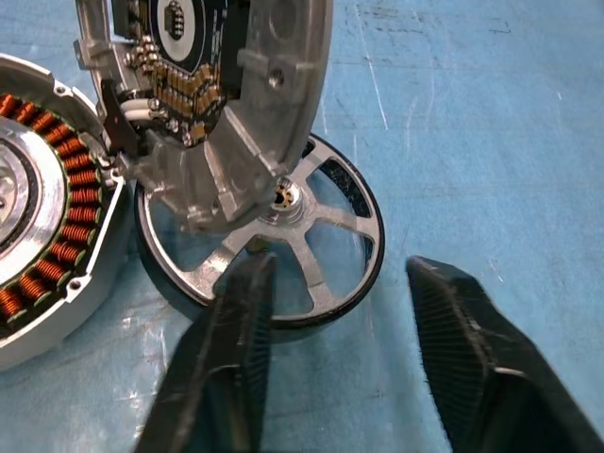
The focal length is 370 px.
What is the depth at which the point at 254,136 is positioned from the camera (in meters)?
0.070

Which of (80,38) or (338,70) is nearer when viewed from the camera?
(80,38)

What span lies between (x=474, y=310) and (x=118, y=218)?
99 mm

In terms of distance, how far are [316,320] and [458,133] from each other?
136 mm

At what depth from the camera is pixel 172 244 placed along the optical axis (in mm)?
136

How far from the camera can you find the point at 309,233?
14.9 cm

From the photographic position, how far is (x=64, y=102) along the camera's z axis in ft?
0.403

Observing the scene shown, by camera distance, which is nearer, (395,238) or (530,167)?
(395,238)

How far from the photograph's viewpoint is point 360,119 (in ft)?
0.591

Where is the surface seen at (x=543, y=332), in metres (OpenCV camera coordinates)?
(0.103, 0.043, 0.157)

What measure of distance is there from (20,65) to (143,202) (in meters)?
0.065

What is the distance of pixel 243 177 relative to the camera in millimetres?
74

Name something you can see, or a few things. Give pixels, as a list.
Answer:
- spoked rotor [311, 246]

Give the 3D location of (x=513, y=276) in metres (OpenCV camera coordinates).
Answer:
(0.096, 0.020, 0.165)

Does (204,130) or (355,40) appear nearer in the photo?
(204,130)

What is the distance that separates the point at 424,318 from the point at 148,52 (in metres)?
0.097

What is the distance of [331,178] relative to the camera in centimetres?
14.7

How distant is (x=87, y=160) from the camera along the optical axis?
11.6cm
